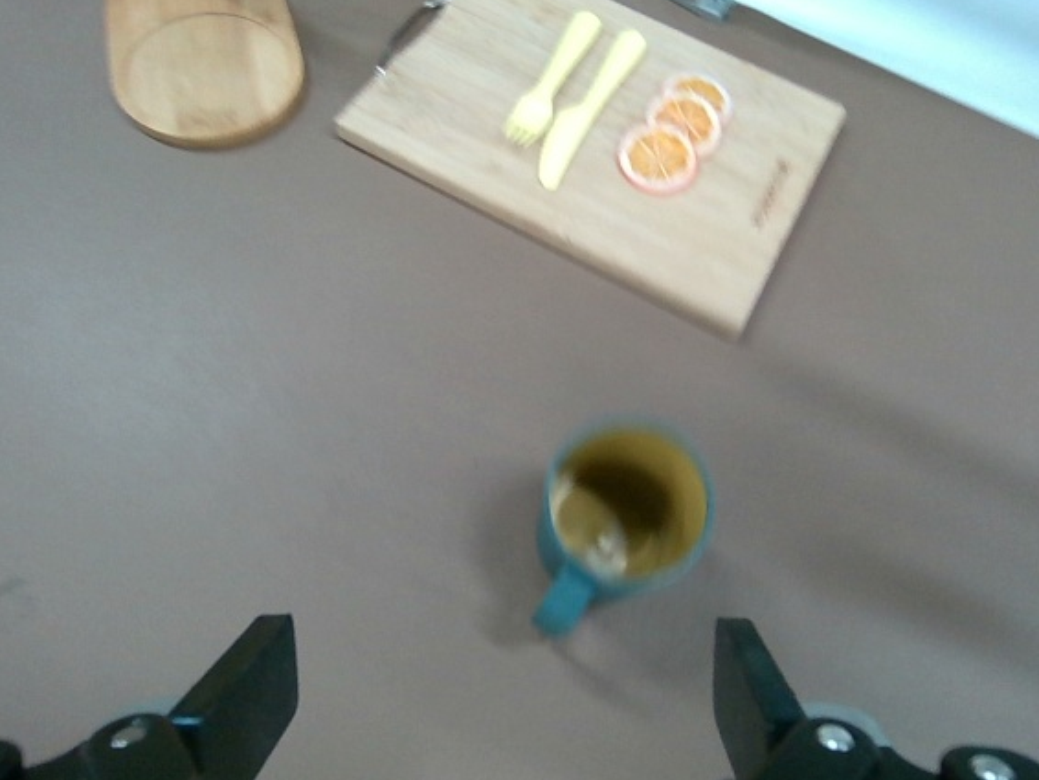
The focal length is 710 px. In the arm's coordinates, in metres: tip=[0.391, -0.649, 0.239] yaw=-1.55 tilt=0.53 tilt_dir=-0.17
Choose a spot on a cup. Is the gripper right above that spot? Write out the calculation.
Cup: at (625, 512)
Where the gripper would land: (484, 692)
Error right in the picture ~ 0.082 m
Error up in the picture ~ 0.100 m
Picture right, in the arm's axes = (cos(yaw), sin(yaw)) = (cos(-1.55), sin(-1.55)) = (0.021, -1.000)
Picture up, in the arm's axes = (-sin(yaw), cos(yaw)) = (1.000, 0.021)
Move = error right * picture right + error up * picture up = 0.082 * (0.021, -1.000) + 0.100 * (1.000, 0.021) = (0.102, -0.080) m
Target = tip + move = (0.391, -0.649) + (0.102, -0.080) = (0.493, -0.729) m
Distance to move = sqrt(0.102**2 + (-0.080)**2) = 0.130 m
Lined up (within 0.02 m)? 0.130 >= 0.02, so no
